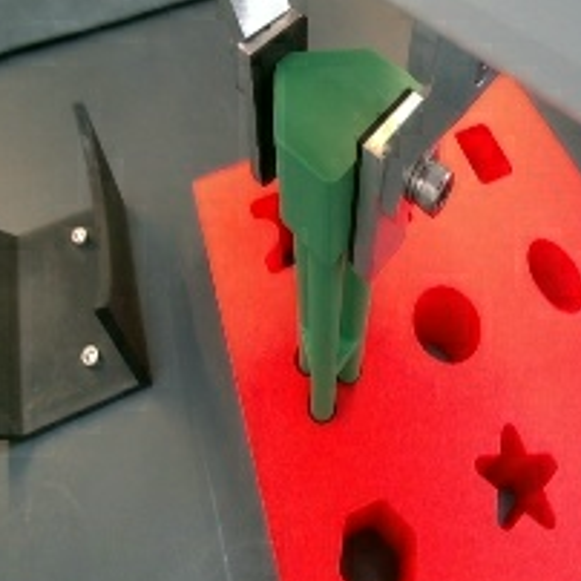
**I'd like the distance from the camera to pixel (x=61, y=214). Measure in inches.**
13.3 inches.

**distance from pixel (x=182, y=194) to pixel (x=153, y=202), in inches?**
0.9 inches.

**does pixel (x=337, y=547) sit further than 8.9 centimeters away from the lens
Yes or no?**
Yes.

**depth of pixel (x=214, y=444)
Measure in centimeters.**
26.4 centimeters.

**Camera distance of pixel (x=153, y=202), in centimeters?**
33.9 centimeters.

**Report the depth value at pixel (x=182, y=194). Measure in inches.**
13.4 inches.

